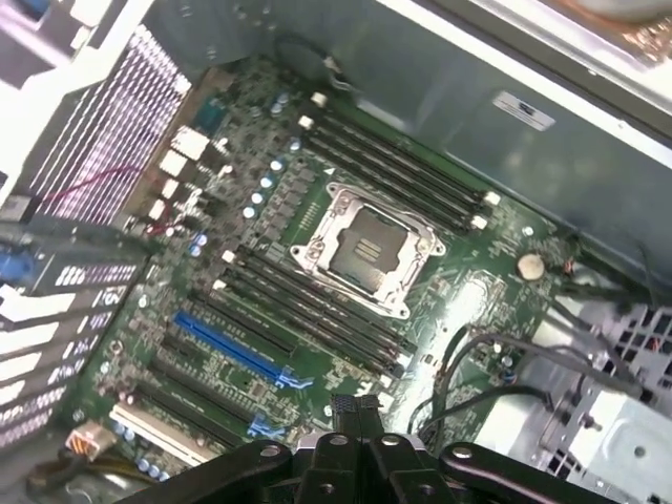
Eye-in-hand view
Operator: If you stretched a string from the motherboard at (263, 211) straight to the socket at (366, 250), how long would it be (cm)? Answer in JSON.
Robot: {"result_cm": 8.5}
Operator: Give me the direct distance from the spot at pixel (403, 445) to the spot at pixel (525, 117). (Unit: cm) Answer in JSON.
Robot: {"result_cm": 17.8}
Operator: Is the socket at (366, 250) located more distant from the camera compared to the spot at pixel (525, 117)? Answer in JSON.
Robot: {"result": true}
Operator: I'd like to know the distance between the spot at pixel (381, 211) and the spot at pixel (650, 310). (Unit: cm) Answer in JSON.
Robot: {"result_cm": 21.6}
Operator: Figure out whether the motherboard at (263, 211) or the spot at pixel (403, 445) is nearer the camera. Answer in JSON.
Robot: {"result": "spot at pixel (403, 445)"}
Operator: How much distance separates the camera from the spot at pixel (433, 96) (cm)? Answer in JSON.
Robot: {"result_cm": 23.8}
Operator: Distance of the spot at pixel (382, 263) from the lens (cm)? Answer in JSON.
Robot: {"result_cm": 31.2}
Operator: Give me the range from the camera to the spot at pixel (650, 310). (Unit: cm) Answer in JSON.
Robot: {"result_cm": 30.9}
